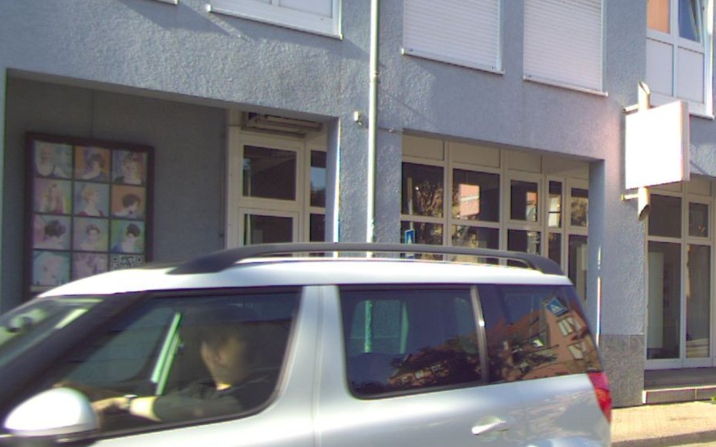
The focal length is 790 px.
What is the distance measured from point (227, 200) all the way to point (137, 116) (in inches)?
53.0

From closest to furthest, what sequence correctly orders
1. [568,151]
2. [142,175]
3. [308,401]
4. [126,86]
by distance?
[308,401] < [126,86] < [142,175] < [568,151]

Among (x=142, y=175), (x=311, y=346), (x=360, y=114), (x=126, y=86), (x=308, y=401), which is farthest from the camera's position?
(x=142, y=175)

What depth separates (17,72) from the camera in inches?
305

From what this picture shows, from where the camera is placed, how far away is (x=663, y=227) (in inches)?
584

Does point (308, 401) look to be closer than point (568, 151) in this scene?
Yes

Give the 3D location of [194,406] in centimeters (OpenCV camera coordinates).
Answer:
(-50, 55, 249)

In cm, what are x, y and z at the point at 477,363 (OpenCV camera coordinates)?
(47, 54, 306)

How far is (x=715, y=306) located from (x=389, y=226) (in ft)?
26.1

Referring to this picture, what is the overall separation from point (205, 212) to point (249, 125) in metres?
1.25

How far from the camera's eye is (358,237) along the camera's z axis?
8.98 meters

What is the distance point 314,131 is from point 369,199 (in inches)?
52.5

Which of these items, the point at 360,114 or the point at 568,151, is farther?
the point at 568,151

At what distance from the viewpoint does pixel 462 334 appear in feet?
10.1

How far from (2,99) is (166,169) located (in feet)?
5.79

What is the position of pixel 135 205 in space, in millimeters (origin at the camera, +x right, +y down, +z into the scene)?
(-2517, -176, 9603)

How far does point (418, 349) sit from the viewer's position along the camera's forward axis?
9.98 ft

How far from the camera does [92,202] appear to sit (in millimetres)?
9407

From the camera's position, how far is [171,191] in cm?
989

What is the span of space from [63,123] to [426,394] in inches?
297

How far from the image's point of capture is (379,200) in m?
9.14

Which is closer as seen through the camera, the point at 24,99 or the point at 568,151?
the point at 24,99

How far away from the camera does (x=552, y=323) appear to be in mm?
3437
